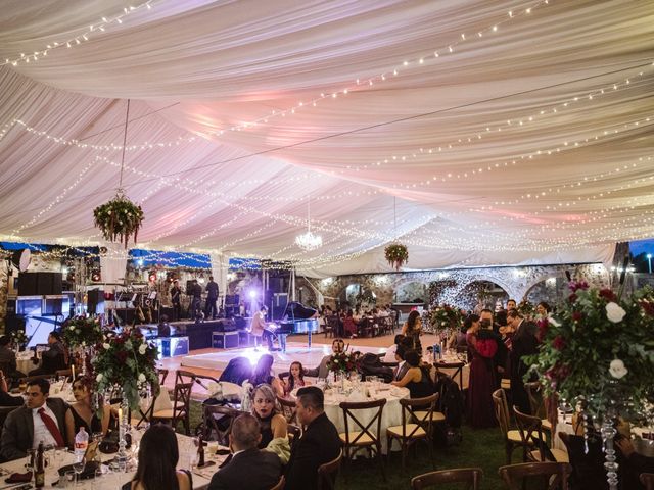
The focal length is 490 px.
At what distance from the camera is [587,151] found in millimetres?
5414

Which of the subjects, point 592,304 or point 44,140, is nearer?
point 592,304

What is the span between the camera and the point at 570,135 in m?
4.84

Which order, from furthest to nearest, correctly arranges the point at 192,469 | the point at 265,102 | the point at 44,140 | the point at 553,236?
the point at 553,236 > the point at 44,140 > the point at 265,102 > the point at 192,469

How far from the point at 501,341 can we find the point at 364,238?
995cm

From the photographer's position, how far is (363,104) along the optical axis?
4562 millimetres

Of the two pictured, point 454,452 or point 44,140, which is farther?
point 44,140

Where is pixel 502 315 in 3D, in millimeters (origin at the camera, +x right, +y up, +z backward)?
(3518, -1426, -9805)

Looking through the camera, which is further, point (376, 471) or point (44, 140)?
point (44, 140)

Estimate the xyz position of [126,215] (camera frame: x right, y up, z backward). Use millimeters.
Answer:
(-2431, 353, -5914)

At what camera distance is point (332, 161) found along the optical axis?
6.50 metres

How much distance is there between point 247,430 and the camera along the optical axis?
2830 millimetres

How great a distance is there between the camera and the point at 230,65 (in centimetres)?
374

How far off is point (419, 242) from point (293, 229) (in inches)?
228

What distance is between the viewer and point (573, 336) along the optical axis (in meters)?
2.66

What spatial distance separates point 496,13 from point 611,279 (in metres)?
17.0

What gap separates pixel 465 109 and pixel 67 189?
728 cm

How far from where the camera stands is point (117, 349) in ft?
11.7

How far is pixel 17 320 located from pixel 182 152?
7733mm

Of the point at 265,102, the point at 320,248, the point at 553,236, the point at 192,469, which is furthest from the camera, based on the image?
the point at 320,248

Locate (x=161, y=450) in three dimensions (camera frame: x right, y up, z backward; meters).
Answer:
(-0.80, -1.00, -2.36)

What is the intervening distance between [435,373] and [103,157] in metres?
6.01

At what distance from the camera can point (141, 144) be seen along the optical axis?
7.49 m
